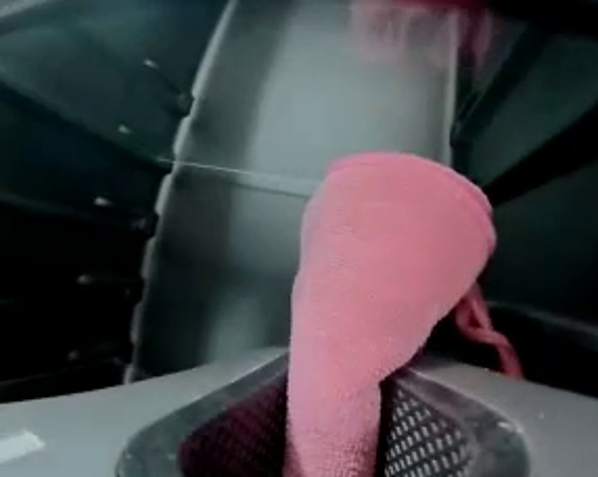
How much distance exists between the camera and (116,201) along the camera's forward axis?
27.2 cm

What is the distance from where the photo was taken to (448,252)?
3.43 inches

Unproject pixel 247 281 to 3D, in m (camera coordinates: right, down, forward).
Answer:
(-0.049, 0.042, 0.306)

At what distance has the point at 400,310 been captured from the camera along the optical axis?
0.276 ft

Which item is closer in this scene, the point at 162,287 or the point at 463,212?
the point at 463,212

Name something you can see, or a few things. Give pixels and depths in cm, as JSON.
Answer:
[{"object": "black fridge", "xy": [327, 84], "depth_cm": 30.8}, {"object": "pink cloth", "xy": [369, 296], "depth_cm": 8.6}]

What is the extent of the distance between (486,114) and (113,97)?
1.016 ft

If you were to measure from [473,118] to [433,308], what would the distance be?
206mm

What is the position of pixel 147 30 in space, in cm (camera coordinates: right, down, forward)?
(-15.1, -19.3, 25.1)

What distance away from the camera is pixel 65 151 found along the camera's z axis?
0.698ft

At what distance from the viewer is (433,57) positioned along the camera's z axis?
28.3 centimetres

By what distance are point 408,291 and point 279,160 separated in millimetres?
251

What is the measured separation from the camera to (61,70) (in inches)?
7.40

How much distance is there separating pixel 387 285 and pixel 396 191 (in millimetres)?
29

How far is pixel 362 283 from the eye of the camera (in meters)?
0.087

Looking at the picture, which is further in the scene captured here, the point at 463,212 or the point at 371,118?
the point at 371,118

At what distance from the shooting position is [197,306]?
0.313 metres

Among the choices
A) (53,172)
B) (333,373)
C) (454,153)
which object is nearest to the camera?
(333,373)
